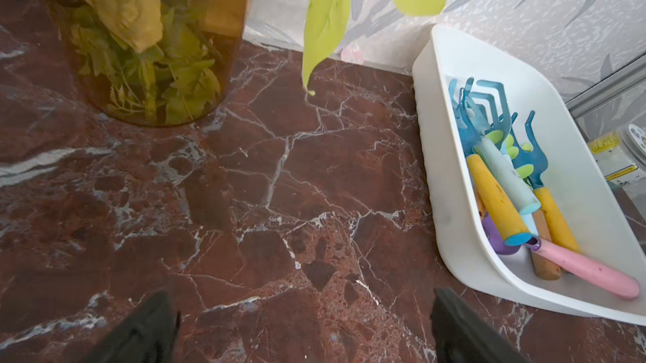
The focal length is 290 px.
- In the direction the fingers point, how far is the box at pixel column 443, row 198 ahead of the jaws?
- Close to 183 mm.
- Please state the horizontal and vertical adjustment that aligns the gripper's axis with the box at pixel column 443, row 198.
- The gripper should go 150 mm to the right and 99 mm down.
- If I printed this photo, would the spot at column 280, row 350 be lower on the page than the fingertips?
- Yes.
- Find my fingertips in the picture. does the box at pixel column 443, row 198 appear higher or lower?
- In the picture, the box at pixel column 443, row 198 appears higher than the fingertips.
